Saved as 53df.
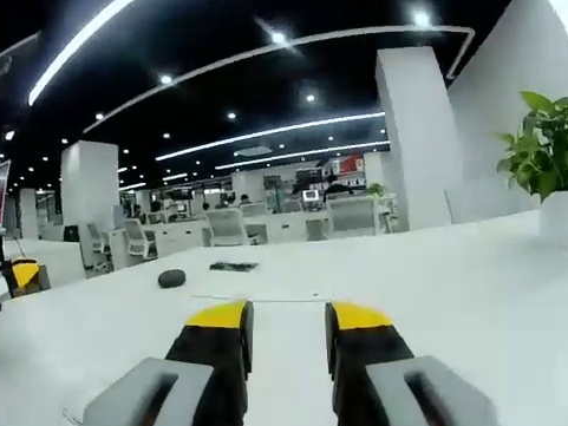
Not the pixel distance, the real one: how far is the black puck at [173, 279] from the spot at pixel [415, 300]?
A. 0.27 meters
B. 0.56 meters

B

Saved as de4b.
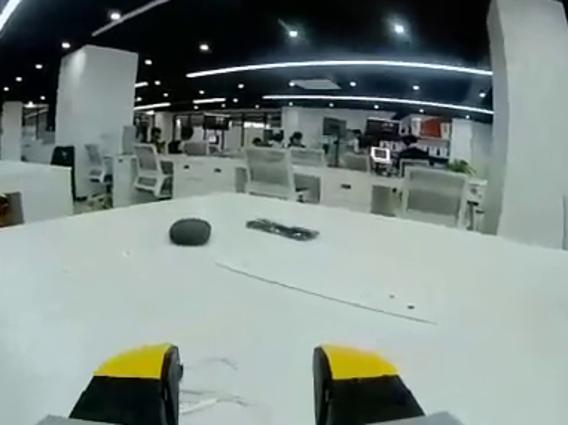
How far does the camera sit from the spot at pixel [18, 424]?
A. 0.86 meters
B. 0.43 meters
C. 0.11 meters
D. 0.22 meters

C

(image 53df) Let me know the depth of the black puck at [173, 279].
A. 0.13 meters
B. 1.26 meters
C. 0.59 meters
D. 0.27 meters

C

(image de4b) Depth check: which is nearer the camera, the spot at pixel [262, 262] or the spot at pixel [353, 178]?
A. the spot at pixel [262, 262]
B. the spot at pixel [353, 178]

A

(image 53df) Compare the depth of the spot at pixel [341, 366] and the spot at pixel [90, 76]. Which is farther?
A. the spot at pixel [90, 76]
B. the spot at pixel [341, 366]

A

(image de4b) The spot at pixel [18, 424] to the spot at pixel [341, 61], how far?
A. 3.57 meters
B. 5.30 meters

B

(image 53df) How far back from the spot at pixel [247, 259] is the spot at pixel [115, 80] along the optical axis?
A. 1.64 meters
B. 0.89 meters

A

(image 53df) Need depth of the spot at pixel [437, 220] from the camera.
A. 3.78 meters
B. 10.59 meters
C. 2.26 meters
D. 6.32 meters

C

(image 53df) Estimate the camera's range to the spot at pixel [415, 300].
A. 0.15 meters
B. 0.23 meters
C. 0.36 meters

C

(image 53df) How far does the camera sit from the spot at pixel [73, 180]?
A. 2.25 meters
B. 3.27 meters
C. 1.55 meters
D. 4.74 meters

B

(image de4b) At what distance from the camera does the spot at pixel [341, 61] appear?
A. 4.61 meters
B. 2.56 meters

A

